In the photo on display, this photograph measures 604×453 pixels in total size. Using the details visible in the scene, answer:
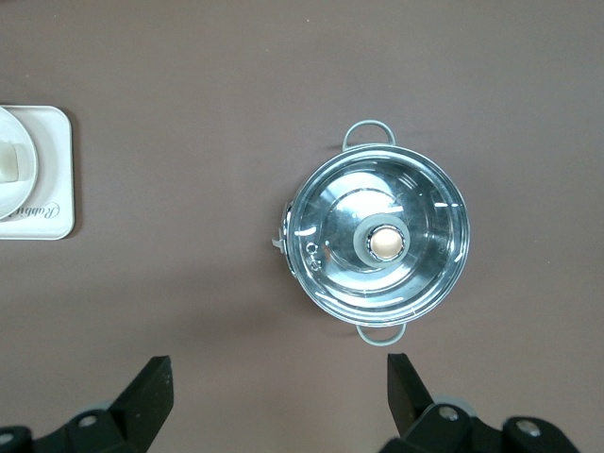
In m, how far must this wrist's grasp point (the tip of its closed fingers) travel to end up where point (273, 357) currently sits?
0.491

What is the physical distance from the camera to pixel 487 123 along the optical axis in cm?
59.0

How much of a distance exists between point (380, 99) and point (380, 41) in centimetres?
9.2

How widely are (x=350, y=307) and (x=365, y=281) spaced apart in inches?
2.92

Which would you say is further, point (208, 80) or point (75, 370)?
point (75, 370)

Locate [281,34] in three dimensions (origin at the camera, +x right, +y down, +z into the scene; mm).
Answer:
(-37, -311, 584)

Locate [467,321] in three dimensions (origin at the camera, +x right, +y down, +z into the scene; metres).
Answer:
(0.276, 0.158, 0.615)

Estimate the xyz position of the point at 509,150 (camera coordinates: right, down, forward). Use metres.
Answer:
(0.335, -0.127, 0.593)

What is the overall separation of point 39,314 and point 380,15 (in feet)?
2.495

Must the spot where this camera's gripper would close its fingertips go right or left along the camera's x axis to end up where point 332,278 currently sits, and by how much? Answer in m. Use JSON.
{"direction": "right", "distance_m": 0.053}

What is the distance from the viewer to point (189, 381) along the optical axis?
63.0 centimetres

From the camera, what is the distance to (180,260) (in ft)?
2.016

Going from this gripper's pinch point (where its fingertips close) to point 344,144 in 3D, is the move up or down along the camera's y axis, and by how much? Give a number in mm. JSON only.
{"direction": "up", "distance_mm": 181}

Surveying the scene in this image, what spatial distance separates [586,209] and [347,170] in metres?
0.416

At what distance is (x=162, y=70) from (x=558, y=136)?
0.654 meters

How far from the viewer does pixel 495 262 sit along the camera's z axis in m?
0.607

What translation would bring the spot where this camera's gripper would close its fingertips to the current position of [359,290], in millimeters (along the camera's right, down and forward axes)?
(94, 35, 392)

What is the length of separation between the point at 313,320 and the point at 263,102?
0.371 metres

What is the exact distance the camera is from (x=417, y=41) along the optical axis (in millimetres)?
582

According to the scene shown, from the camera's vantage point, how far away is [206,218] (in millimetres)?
609

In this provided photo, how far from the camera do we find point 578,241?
0.602 metres

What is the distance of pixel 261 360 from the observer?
2.053 ft

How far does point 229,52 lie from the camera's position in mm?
587

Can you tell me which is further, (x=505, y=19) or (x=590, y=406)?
(x=590, y=406)
